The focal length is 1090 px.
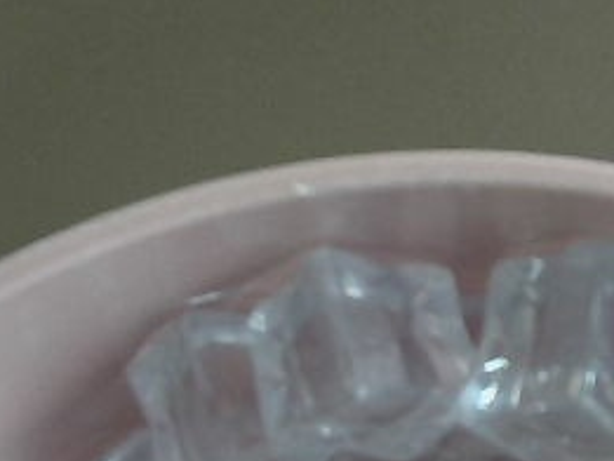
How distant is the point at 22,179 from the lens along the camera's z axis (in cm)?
21.5

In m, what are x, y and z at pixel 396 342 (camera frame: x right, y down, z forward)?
(0.011, 0.014, 0.139)

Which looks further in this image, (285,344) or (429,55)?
(429,55)

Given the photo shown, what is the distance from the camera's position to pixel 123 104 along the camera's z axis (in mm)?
216

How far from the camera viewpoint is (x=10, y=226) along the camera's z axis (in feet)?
0.705

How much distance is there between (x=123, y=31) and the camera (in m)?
0.217

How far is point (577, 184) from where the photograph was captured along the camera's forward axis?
0.370ft

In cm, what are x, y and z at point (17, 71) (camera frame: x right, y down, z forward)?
(-5.5, -3.0, 21.7)

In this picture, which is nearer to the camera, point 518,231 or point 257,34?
point 518,231

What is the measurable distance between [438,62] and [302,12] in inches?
1.11

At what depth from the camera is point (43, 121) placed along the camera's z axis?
0.710 feet

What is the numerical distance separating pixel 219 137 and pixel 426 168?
0.106 m

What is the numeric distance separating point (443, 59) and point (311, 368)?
0.092 metres

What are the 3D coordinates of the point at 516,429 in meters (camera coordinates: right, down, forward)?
(0.026, 0.025, 0.133)

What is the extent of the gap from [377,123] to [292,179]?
101mm

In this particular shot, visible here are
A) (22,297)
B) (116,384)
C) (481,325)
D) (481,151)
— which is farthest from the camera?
(481,151)

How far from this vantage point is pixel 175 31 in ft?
0.710

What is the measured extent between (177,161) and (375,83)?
0.041 m

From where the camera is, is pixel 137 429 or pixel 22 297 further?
pixel 137 429

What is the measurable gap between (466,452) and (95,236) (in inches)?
2.59

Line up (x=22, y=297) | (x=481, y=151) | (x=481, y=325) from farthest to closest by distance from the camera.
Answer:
(x=481, y=151), (x=481, y=325), (x=22, y=297)

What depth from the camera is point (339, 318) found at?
139mm

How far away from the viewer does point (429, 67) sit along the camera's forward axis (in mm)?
213
